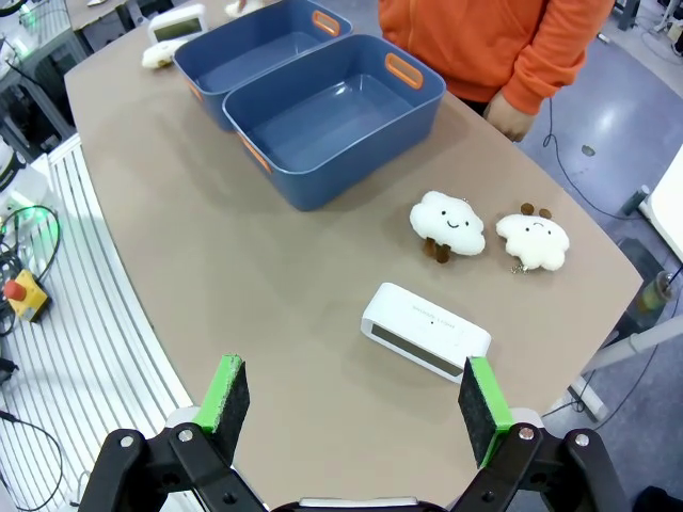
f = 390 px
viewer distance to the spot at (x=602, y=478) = 6.6 cm
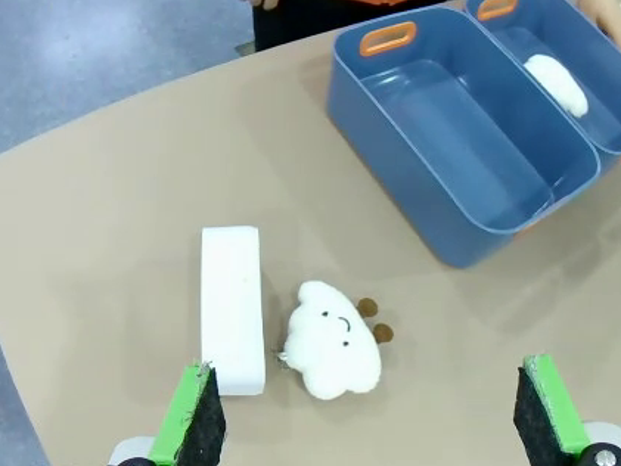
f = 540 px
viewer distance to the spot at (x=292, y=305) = 49.5 cm
